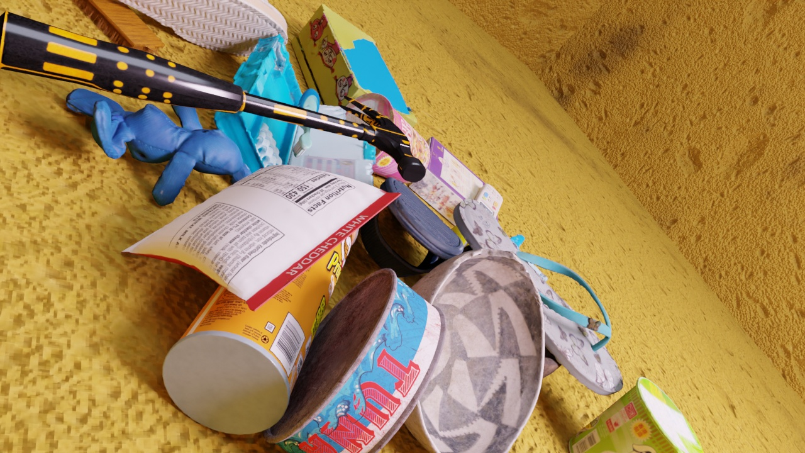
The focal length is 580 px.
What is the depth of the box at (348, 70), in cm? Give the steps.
Opposite edges: (320, 6), (416, 122)
True size across the view ≈ 22.0 cm
Size in pixels = √((416 - 320)² + (122 - 6)²) = 151 px
Depth = focal length · true size / size in pixels = 580 · 22.0 / 151 = 84.5 cm
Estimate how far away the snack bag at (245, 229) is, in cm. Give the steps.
Opposite edges: (124, 252), (398, 196)
True size across the view ≈ 18.7 cm
Size in pixels = √((398 - 124)² + (252 - 196)²) = 280 px
Depth = focal length · true size / size in pixels = 580 · 18.7 / 280 = 38.7 cm
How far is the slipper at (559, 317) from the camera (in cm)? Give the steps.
Opposite edges: (475, 200), (616, 391)
True size across the view ≈ 25.2 cm
Size in pixels = √((616 - 475)² + (391 - 200)²) = 237 px
Depth = focal length · true size / size in pixels = 580 · 25.2 / 237 = 61.7 cm
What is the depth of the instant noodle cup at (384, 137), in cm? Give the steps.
Opposite edges: (346, 96), (420, 181)
True size across the view ≈ 14.6 cm
Size in pixels = √((420 - 346)² + (181 - 96)²) = 113 px
Depth = focal length · true size / size in pixels = 580 · 14.6 / 113 = 74.9 cm
